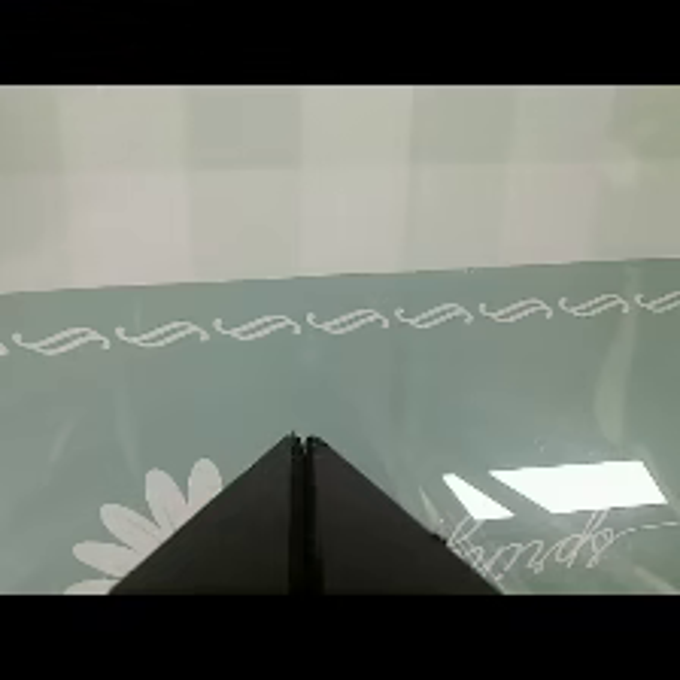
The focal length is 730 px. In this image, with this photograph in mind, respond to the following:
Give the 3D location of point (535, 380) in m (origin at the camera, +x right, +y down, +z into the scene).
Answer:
(0.095, 0.013, 0.315)

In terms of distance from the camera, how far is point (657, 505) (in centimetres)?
35.4

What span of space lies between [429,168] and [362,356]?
0.077 m

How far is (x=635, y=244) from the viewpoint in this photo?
0.997 ft

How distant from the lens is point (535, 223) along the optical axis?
0.291m

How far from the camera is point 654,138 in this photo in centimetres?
29.0

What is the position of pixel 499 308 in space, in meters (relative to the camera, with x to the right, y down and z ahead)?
(0.075, -0.018, 0.300)

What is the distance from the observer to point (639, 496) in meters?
0.350

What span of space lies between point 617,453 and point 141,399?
8.55 inches

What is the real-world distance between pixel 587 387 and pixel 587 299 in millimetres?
41

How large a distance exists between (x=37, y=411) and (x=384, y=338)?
135mm

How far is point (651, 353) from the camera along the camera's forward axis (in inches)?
12.75

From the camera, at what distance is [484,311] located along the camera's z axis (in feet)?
0.980

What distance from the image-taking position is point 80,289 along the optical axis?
0.259 meters

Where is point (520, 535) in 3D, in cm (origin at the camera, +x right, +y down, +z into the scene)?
(9.5, 8.6, 34.1)

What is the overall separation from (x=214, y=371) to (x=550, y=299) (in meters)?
0.142

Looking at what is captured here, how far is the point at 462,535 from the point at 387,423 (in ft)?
0.235

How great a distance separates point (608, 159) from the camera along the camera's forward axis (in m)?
0.288
